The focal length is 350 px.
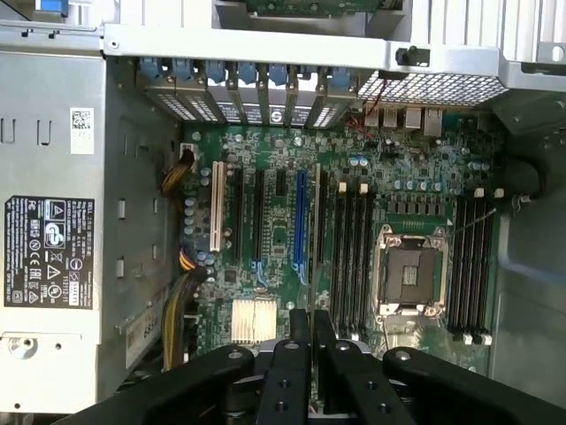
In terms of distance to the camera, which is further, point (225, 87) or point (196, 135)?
point (196, 135)

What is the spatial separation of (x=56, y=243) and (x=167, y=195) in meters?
0.105

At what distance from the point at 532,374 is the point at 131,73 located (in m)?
0.415

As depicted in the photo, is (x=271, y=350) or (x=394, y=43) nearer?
(x=271, y=350)

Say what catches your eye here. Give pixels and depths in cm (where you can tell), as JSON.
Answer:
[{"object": "ram", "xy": [314, 240]}, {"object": "CPU socket", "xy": [411, 270], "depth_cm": 35.4}]

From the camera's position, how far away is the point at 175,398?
0.081 m

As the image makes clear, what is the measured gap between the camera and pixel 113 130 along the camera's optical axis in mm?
208

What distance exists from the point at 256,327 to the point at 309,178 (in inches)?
6.25

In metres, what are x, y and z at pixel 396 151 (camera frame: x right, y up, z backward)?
(0.114, 0.065, -0.347)

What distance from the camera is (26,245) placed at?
0.197m

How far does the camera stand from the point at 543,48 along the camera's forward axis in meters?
0.216

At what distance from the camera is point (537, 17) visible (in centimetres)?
36.8

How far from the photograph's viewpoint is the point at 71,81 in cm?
19.3

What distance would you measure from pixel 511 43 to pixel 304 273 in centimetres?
32.9

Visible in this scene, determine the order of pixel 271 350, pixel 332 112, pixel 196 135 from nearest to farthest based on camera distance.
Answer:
pixel 271 350
pixel 332 112
pixel 196 135

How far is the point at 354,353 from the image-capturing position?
103 millimetres

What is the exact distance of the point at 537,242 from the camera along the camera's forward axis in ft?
1.043

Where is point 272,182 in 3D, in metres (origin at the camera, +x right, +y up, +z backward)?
(-0.009, 0.033, -0.346)
